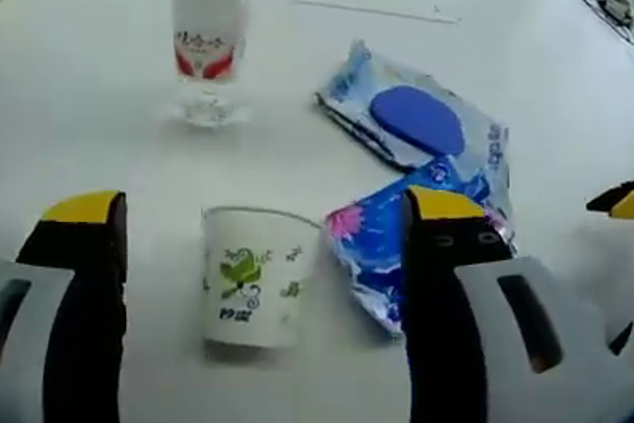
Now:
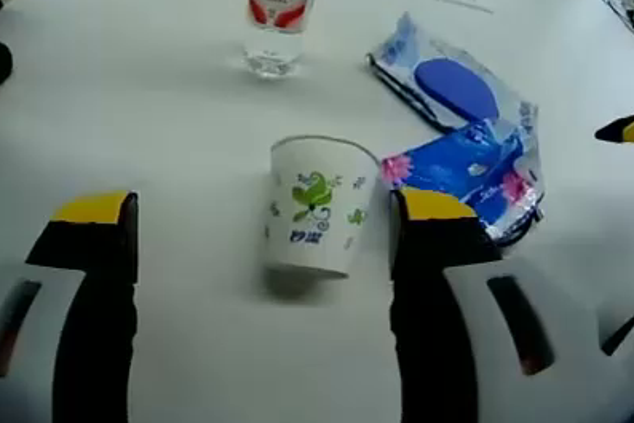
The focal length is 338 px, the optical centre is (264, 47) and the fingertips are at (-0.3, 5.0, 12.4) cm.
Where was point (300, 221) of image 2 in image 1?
[229, 298]
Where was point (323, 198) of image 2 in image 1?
[252, 275]
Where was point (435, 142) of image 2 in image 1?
[391, 187]
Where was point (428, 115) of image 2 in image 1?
[385, 155]
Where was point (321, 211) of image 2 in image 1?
[250, 289]
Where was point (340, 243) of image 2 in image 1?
[273, 320]
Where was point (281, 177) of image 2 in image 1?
[210, 251]
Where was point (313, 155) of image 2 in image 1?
[240, 229]
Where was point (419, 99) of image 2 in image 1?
[374, 138]
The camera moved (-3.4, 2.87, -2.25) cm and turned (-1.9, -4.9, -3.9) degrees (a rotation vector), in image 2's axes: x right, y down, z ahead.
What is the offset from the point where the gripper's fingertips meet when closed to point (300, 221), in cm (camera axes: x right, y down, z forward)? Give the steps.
In image 1: (229, 298)
Lens distortion: too large to triangulate
Estimated depth ≈ 16.5 cm
Right of the camera ≈ 2.0 cm
Down from the camera ≈ 9.4 cm
From the fingertips = (right, down, depth) - fingertips = (2.0, 9.4, 16.5) - (-0.3, 5.0, 12.4) = (2.3, 4.4, 4.1) cm
Between the fingers? no
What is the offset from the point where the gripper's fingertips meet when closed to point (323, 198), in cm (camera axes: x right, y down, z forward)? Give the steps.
In image 1: (252, 275)
Lens distortion: too large to triangulate
Estimated depth ≈ 17.2 cm
Right of the camera ≈ 3.3 cm
Down from the camera ≈ 8.4 cm
From the fingertips = (right, down, depth) - fingertips = (3.3, 8.4, 17.2) - (-0.3, 5.0, 12.4) = (3.6, 3.4, 4.8) cm
Between the fingers? no
